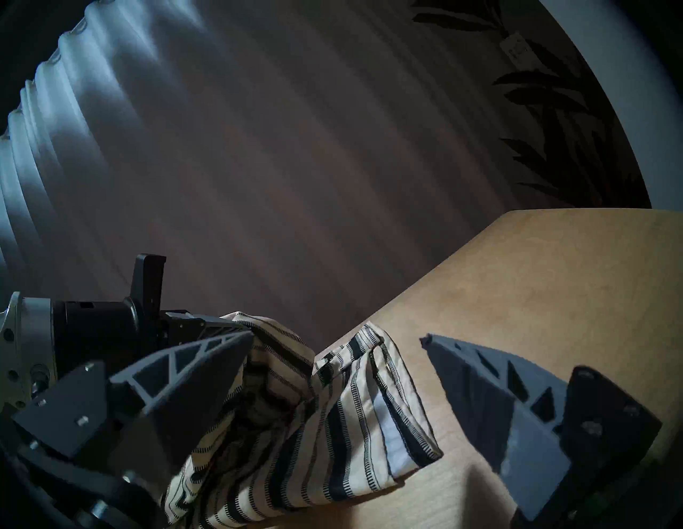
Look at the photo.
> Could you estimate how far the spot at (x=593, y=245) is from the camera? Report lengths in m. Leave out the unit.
0.226
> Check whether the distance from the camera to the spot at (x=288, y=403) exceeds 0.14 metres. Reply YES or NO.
YES
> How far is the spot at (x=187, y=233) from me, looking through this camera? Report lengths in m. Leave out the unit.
0.944
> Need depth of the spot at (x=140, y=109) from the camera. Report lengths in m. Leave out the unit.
0.883
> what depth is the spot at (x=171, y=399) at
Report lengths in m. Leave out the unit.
0.062
